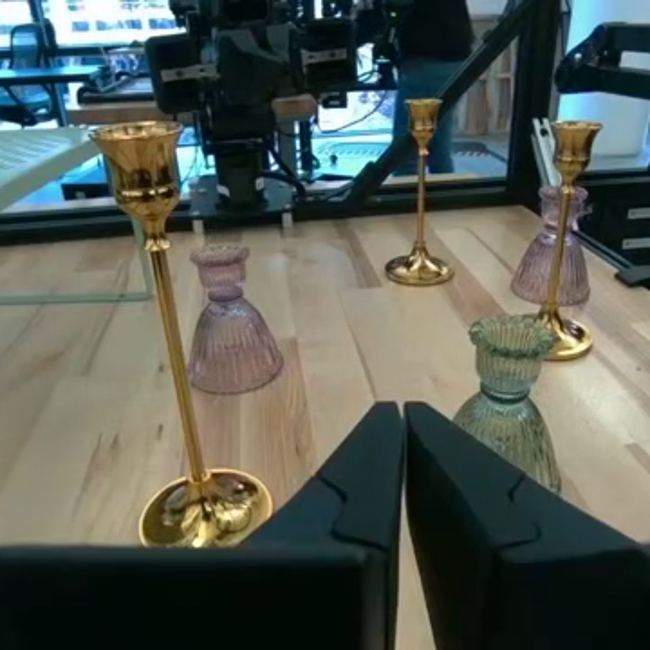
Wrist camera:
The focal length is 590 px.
**Question:** Distance between end-effector fingertips and the tall gold holder @ x=212, y=506?
a) 20.7 cm
b) 55.5 cm
c) 33.9 cm
d) 90.7 cm
**Answer:** a

**Question:** Robot: what's my move to the gold stem @ x=156, y=241 in my own frame, on all axes?
a) right: 8.9 cm, up: 0.9 cm, forward: 13.5 cm
b) left: 8.9 cm, up: 0.9 cm, forward: 13.5 cm
**Answer:** b

